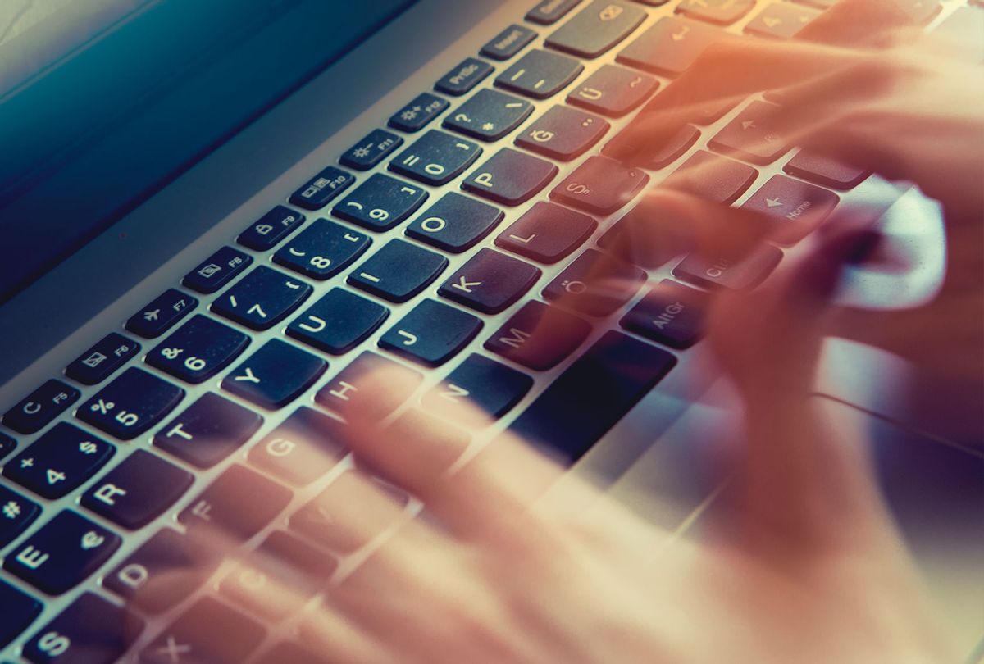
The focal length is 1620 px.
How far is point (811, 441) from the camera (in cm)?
26.6
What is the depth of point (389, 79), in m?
0.33
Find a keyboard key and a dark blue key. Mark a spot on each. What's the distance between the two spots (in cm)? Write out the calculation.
Keyboard key: at (591, 394), depth ≈ 26.3 cm
Dark blue key: at (137, 490), depth ≈ 25.6 cm
Offset in the image plane ≈ 7.4 cm
Depth offset = 26.3 − 25.6 = 0.7 cm
Distance = √(offset in the image plane² + depth offset²) = √(7.4² + 0.7²) = 7.4 cm
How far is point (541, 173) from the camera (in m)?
0.30
